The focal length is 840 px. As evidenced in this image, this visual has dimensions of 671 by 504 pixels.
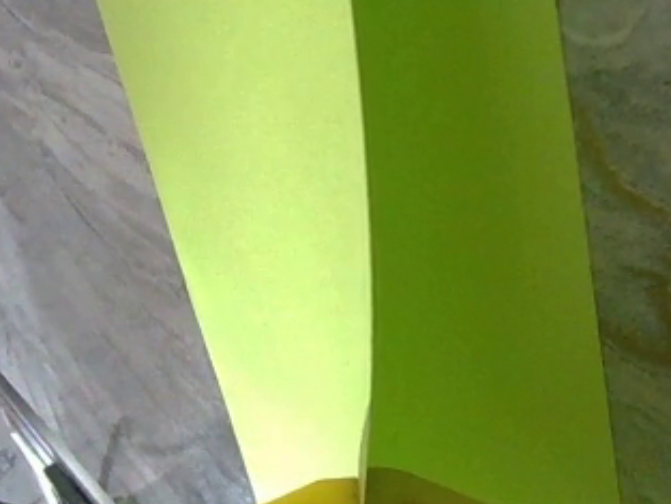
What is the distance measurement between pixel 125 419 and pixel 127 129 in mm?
166

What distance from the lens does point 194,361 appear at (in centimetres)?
20.6

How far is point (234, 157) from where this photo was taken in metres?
0.132

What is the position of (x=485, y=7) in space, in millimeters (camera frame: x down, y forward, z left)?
(-22, 75, -14)

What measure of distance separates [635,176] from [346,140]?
39mm

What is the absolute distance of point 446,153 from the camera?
8.4 centimetres

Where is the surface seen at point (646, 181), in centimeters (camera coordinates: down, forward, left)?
(-0.6, 7.1, -2.7)

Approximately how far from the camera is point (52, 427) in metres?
0.513

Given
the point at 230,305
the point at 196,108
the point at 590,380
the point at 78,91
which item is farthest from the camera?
the point at 78,91

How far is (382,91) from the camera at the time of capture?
0.281 ft

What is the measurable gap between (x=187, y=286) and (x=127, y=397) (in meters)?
0.121

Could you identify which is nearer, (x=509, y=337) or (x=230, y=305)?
(x=509, y=337)

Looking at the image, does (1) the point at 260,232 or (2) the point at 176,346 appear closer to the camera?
(1) the point at 260,232

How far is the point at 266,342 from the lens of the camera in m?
0.157

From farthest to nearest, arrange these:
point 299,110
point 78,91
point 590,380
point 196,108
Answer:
point 78,91, point 196,108, point 299,110, point 590,380

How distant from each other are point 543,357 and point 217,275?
0.088 metres

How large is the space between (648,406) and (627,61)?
36mm

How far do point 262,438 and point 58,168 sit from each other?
0.335 feet

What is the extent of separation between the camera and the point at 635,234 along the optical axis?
7.5 cm

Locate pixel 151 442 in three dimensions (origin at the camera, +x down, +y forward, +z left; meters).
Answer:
(0.065, 0.292, 0.063)

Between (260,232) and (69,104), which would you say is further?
(69,104)

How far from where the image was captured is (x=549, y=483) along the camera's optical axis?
95 millimetres

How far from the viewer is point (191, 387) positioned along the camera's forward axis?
219 millimetres
